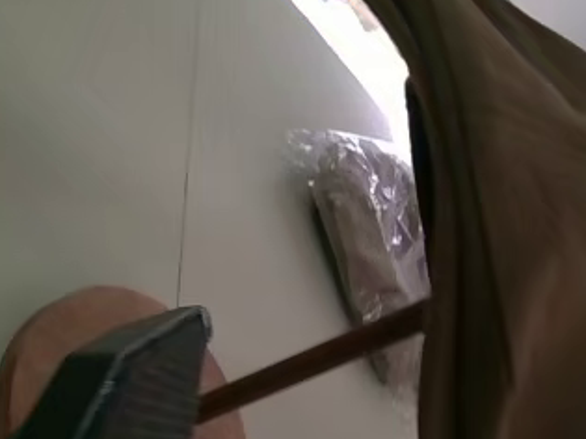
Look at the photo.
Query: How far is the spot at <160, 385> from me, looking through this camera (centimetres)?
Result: I'd say 8.5 centimetres.
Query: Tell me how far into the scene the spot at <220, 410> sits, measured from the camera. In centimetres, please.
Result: Around 28.9 centimetres.
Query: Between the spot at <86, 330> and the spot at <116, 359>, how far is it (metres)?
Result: The distance is about 0.256 metres.
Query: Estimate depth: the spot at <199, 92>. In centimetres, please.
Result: About 53.6 centimetres from the camera.
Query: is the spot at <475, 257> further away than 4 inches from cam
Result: yes
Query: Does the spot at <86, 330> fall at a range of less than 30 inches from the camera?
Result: yes
